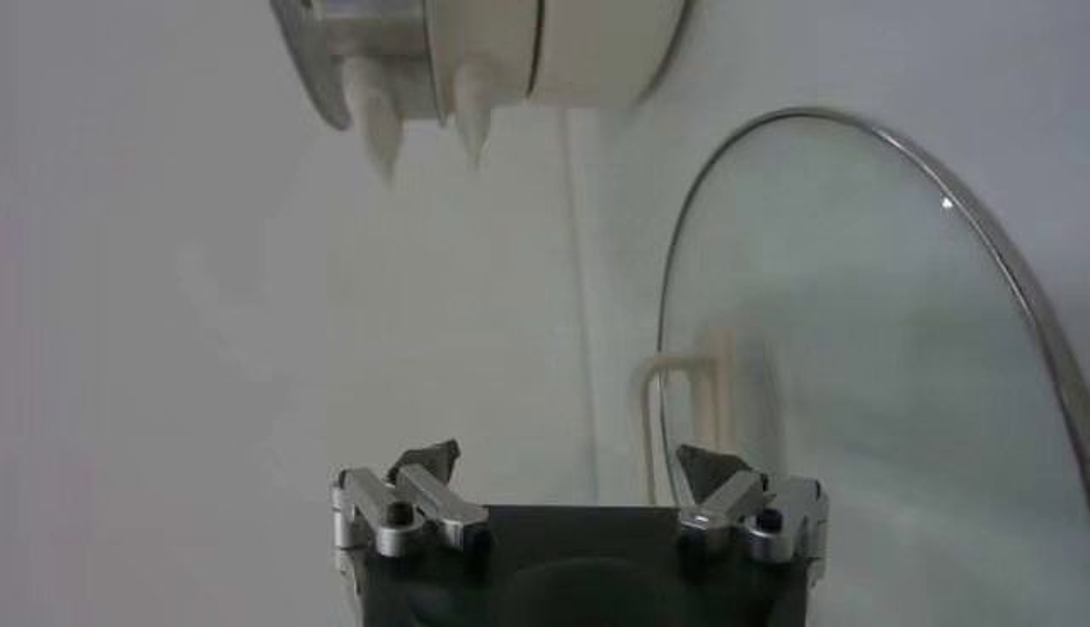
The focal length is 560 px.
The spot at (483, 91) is 12.2 cm above the table.
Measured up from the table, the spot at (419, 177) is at 17.0 cm.
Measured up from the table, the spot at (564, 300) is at 1.7 cm.
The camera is 15.5 cm above the table.
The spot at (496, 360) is 10.4 cm above the table.
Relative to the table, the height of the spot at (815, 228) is 0.0 cm.
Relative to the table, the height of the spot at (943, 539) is 0.0 cm.
